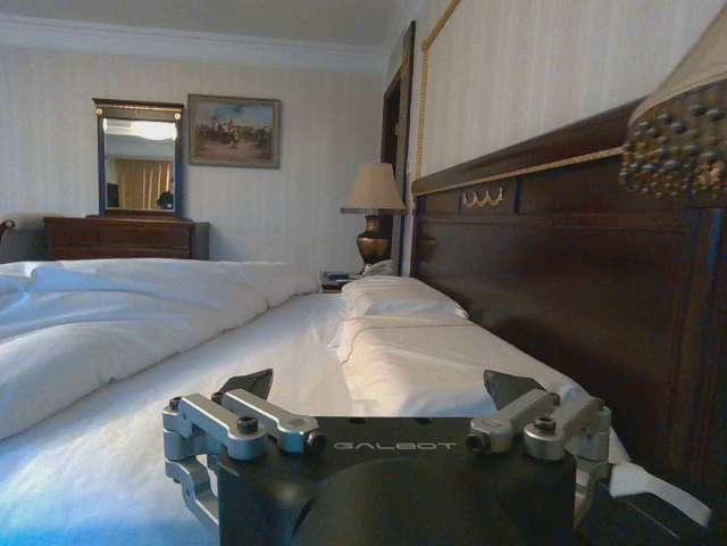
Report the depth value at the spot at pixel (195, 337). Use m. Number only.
1.25
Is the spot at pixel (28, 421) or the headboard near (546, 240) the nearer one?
spot at pixel (28, 421)
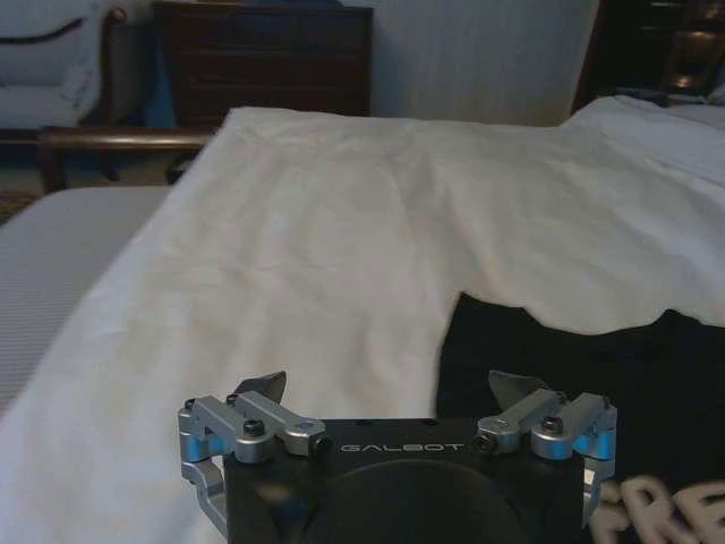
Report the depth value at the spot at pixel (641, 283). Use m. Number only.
0.55
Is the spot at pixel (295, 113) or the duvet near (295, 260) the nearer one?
duvet near (295, 260)
